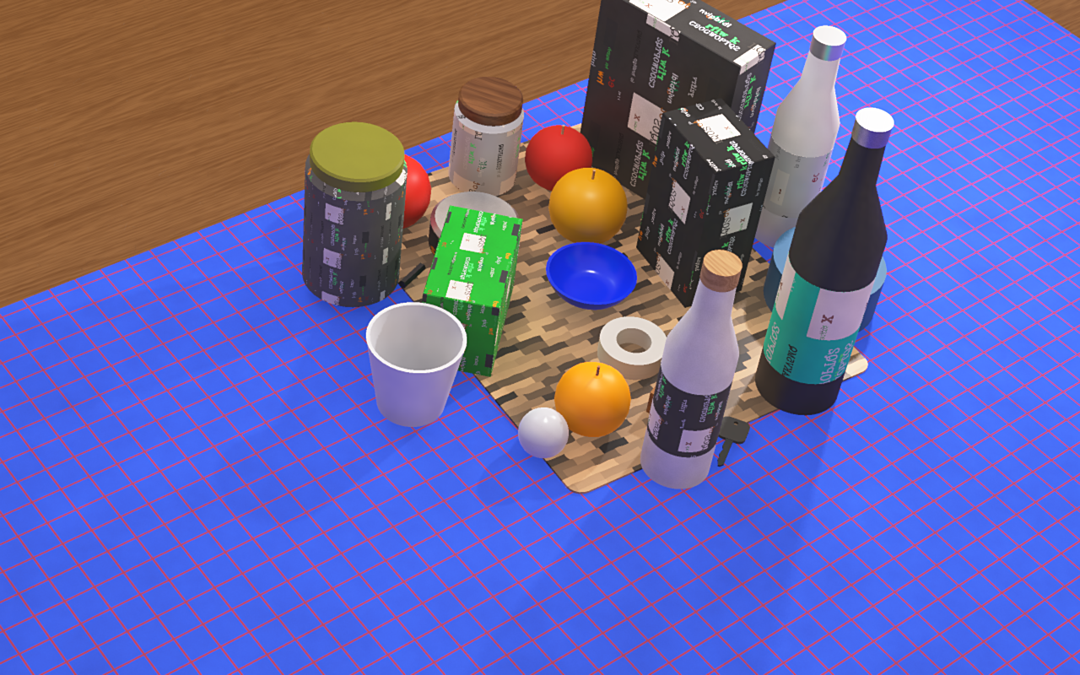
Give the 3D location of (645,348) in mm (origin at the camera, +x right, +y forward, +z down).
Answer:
(96, 1699, 10)

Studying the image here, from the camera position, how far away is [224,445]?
1568mm

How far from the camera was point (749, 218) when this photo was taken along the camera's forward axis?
1.702m

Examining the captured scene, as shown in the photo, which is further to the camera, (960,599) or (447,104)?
(447,104)

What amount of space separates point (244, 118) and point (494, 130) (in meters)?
1.582

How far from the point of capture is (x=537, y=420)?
5.142 feet

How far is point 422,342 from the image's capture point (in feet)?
5.318

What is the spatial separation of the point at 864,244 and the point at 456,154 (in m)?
0.448

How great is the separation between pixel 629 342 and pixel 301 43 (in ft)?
6.195

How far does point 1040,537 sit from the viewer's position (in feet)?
5.234

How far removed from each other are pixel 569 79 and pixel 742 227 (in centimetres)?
178.8

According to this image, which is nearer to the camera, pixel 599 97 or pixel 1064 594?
pixel 1064 594

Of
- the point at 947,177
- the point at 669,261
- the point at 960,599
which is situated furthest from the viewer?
the point at 947,177

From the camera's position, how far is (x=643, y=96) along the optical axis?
5.848ft

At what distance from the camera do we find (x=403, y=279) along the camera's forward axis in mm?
1721

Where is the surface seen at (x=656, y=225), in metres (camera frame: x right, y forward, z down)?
(0.109, 1.751, -0.104)

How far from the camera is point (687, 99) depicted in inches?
68.76
